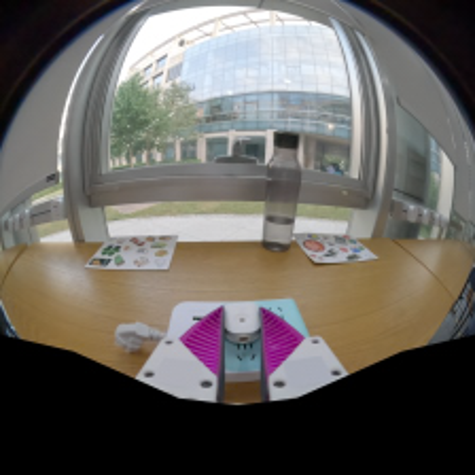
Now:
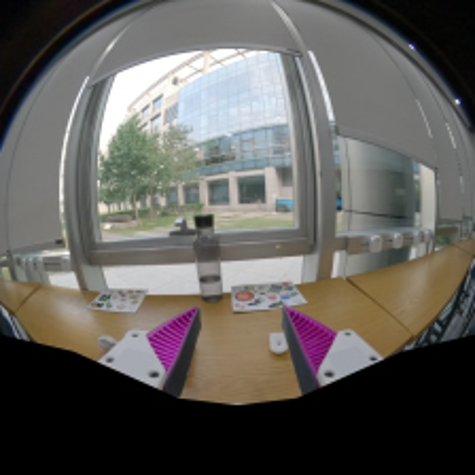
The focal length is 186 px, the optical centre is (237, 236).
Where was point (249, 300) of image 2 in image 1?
[321, 250]
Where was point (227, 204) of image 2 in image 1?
hidden
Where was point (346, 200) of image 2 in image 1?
hidden
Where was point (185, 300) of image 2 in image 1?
[239, 248]
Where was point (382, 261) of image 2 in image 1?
[401, 235]
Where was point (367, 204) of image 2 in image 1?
hidden
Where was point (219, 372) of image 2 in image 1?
[344, 348]
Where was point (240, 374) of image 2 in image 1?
[366, 344]
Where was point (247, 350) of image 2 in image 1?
[358, 313]
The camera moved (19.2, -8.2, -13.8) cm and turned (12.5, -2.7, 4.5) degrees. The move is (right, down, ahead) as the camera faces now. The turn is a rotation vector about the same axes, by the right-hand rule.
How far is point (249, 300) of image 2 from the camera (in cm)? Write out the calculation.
In image 1: (321, 250)
Lens distortion: too large to triangulate
Estimated depth ~ 52.2 cm
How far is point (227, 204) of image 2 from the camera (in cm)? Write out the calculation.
In image 1: hidden, so can't triangulate
Estimated depth ~ 64.3 cm
